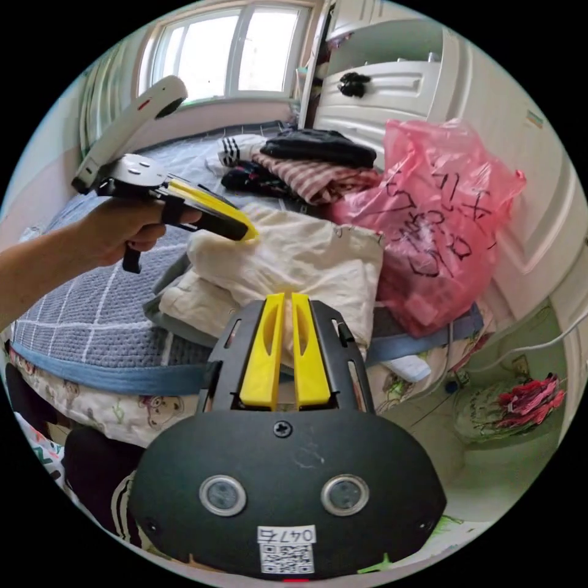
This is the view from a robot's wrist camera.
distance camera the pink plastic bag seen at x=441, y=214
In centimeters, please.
Somewhere near 23.1 cm.
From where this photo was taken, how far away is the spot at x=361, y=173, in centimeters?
Depth: 37.3 cm.
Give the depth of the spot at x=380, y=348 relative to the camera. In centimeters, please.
Around 24.7 cm.
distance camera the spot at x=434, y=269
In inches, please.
The spot at x=434, y=269 sits about 8.9 in away.
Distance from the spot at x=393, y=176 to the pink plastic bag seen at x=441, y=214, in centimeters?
roughly 12.3 cm
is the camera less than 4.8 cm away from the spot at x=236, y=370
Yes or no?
No
